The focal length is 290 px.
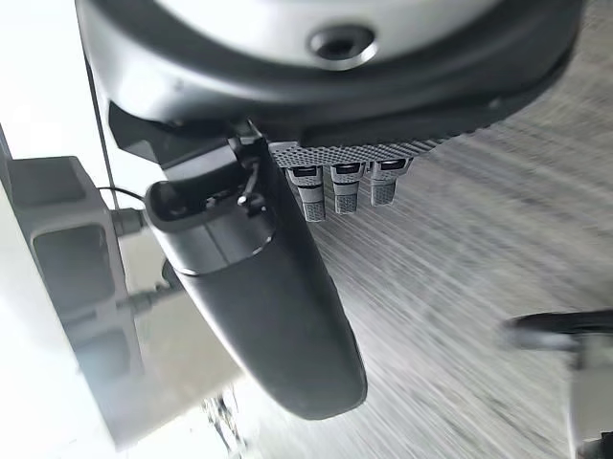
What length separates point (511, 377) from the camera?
60.7 cm

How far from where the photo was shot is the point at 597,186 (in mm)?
434

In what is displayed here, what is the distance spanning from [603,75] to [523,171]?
15.9 centimetres

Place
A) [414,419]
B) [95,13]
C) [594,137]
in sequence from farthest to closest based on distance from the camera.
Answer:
[414,419] → [594,137] → [95,13]

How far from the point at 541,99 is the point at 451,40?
568mm

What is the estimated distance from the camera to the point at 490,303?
0.60m

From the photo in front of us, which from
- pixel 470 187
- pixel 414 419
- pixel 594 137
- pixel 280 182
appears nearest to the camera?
pixel 280 182

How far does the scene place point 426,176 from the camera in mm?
626

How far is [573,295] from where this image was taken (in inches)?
19.36

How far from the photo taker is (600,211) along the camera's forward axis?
43.9cm

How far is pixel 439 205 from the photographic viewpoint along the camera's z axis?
0.62m

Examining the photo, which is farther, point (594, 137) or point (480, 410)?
point (480, 410)

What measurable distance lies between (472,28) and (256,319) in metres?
0.07

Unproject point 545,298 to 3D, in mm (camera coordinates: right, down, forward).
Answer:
(432, 110, 523)

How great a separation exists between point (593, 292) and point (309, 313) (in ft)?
2.04

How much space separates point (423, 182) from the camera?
63.5cm

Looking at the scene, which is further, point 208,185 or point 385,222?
point 385,222

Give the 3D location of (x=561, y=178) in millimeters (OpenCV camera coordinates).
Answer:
(409, -96, 463)

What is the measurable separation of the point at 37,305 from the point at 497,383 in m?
0.93

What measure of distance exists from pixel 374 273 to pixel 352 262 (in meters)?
0.08

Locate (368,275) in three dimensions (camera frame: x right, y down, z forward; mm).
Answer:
(179, 108, 835)

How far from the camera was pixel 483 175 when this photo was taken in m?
0.55

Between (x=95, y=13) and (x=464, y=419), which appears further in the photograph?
(x=464, y=419)
